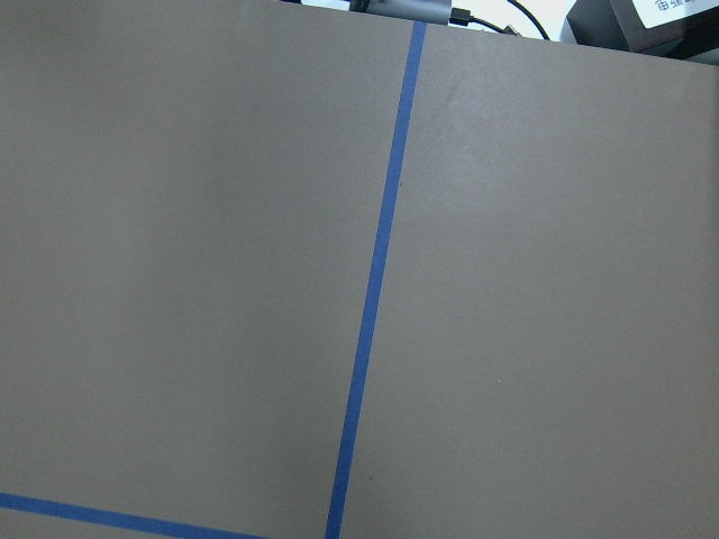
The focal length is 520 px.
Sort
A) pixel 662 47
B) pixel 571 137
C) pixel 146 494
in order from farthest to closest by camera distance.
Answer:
1. pixel 662 47
2. pixel 571 137
3. pixel 146 494

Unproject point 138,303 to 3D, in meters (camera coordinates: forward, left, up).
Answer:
(0.382, 0.163, -0.027)

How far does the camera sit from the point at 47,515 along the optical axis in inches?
14.44

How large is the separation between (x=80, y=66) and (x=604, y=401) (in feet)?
1.536

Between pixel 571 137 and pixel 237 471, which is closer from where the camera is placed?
pixel 237 471

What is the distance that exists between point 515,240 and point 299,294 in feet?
0.543

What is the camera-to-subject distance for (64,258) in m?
0.385

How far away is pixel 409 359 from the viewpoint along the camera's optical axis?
0.379 metres

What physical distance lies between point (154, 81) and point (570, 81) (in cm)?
32.0

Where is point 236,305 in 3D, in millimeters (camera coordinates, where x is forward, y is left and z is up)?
(382, 91, -28)

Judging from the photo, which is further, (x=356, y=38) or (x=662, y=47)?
(x=662, y=47)

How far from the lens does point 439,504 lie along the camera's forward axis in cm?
36.9

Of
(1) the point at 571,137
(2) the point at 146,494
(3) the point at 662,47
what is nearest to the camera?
(2) the point at 146,494

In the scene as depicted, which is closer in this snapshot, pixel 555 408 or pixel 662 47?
pixel 555 408

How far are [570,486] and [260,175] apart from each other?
320 millimetres

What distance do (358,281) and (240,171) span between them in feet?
0.400

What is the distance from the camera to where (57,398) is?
14.76 inches

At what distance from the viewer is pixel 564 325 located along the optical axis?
1.251 feet

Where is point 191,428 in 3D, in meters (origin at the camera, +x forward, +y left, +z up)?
(0.373, 0.121, -0.116)

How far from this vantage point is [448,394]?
0.376 m

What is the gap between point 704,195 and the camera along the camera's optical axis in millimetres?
391

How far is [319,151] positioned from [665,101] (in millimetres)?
269

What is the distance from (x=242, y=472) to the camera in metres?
0.371
